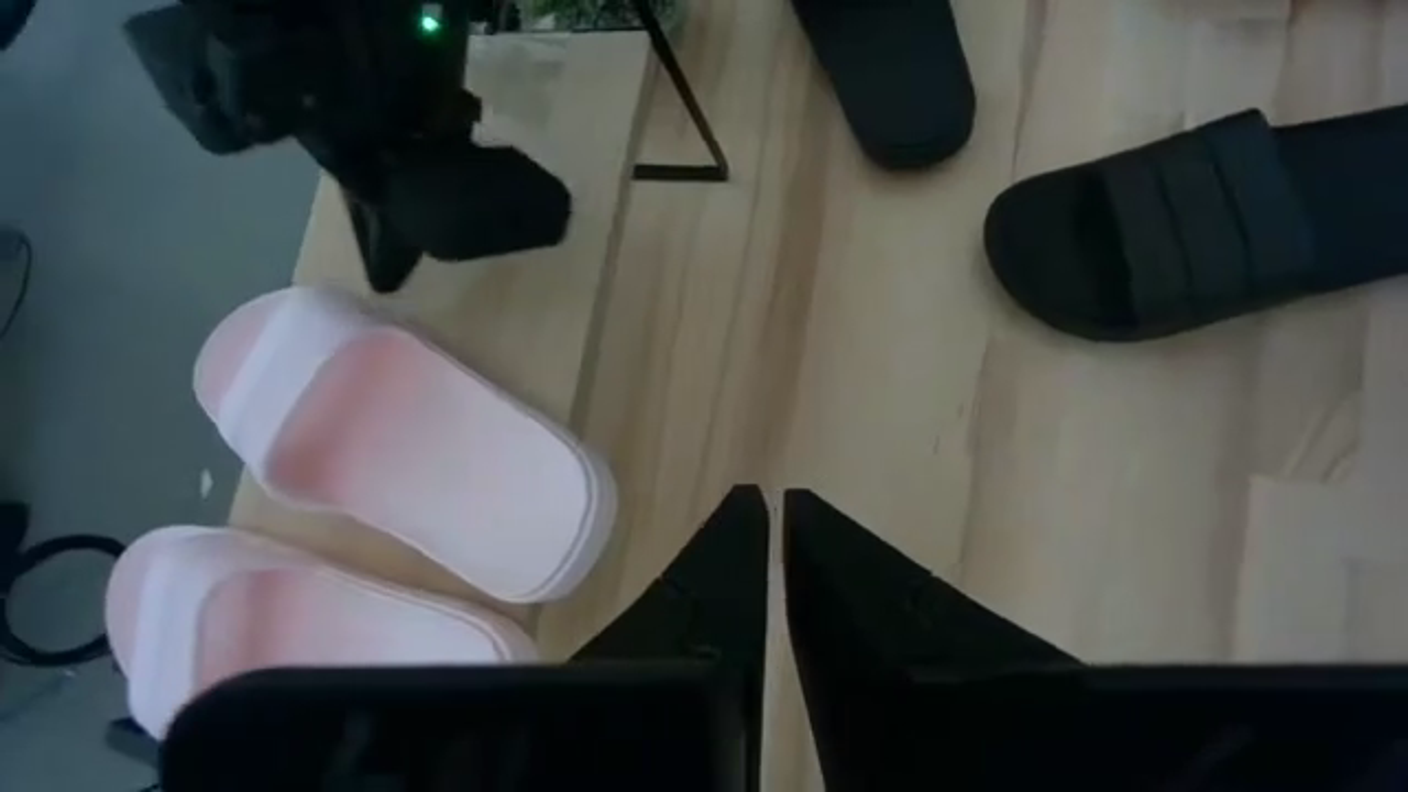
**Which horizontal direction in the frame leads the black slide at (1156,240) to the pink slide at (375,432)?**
Left

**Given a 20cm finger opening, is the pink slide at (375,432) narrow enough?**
Yes

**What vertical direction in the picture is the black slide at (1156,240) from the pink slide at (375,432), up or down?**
Up

